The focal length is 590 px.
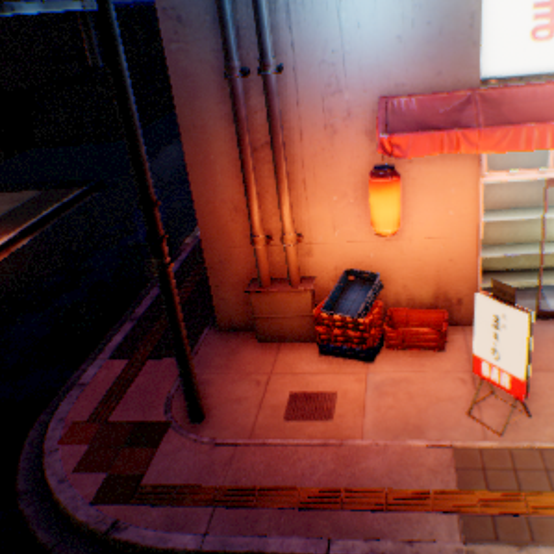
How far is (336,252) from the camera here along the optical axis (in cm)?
950

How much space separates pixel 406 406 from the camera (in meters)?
7.98

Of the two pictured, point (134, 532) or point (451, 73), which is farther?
point (451, 73)

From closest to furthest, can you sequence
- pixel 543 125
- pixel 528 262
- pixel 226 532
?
1. pixel 226 532
2. pixel 543 125
3. pixel 528 262

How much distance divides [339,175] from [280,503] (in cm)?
476

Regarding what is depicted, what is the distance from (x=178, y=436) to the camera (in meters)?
8.08

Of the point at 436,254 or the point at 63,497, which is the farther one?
the point at 436,254

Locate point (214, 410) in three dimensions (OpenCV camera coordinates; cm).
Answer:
(-87, 192, 850)

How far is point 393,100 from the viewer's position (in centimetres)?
811

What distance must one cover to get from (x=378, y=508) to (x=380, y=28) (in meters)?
6.10

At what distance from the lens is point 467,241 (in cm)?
903

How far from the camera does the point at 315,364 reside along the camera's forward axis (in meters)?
9.22

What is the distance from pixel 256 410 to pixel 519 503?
3.64 metres

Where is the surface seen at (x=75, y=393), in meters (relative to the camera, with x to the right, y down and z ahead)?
(-3.10, 1.82, 9.37)

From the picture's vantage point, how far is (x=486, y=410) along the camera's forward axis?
7685mm

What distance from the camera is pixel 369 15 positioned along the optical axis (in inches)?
312

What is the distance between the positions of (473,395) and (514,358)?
975 mm

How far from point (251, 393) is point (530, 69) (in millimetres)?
6052

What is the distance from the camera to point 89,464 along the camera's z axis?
7.81 meters

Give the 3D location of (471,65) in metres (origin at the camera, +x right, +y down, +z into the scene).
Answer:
(2.67, -2.86, 7.96)

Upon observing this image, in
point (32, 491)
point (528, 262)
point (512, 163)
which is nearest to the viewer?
point (32, 491)

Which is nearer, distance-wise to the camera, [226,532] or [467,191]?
[226,532]

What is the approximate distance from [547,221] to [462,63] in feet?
13.1
